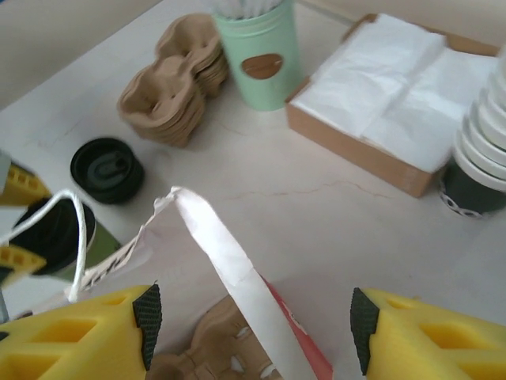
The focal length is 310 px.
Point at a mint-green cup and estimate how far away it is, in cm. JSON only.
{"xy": [261, 45], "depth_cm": 39.3}
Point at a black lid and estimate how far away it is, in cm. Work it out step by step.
Pixel: (106, 168)
Edges: (83, 146), (133, 195)
Apparent size = sqrt((133 - 83)**2 + (195 - 146)**2) = 70 px
Physical size ~ 10.0 cm
Depth = focal length * physical size / apparent size = 310 * 10.0 / 70 = 44.3 cm
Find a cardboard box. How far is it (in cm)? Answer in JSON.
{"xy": [412, 180], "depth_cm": 35.6}
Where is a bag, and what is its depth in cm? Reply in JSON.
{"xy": [139, 267], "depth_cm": 16.2}
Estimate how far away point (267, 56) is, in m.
0.409
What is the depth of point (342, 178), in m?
0.412
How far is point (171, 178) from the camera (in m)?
0.476
